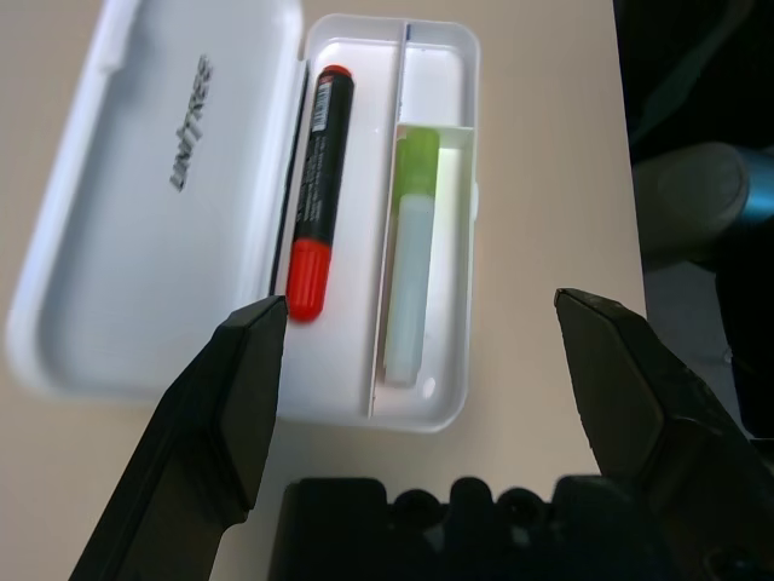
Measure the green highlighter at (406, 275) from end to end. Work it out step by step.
Physical size: about 12.0 cm
Endpoints: (398, 383), (419, 129)
Size in pixels = sqrt((419 - 398)^2 + (383 - 129)^2) = 255 px
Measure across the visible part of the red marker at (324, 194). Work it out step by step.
Physical size: about 1.6 cm
Endpoints: (300, 191), (338, 196)
Size in pixels = sqrt((338 - 300)^2 + (196 - 191)^2) = 38 px
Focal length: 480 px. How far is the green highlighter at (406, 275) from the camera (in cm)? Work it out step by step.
Depth = focal length * physical size / size in pixels = 480 * 12.0 / 255 = 22.6 cm
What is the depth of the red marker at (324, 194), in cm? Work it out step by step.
Depth = focal length * physical size / size in pixels = 480 * 1.6 / 38 = 20.2 cm
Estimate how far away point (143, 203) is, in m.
0.148
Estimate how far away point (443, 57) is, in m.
0.258
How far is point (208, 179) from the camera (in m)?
0.179
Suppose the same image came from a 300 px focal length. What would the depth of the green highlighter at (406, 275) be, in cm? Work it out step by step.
Depth = focal length * physical size / size in pixels = 300 * 12.0 / 255 = 14.1 cm
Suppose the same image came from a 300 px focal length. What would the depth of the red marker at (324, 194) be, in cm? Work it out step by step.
Depth = focal length * physical size / size in pixels = 300 * 1.6 / 38 = 12.6 cm
